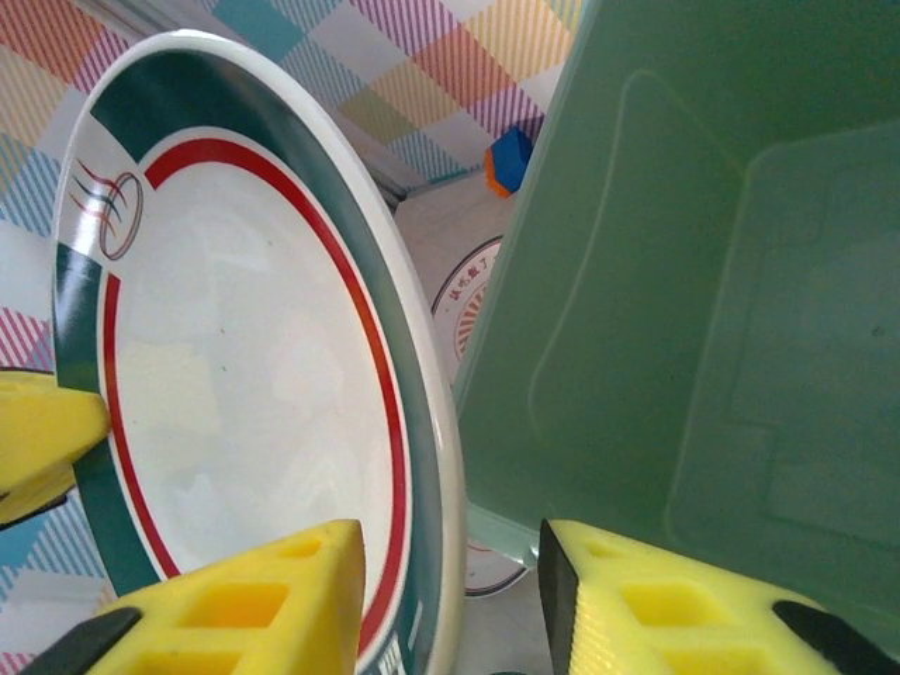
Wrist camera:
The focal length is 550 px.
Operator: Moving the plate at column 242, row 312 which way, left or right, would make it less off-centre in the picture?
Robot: right
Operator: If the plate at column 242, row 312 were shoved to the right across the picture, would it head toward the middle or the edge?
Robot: the middle
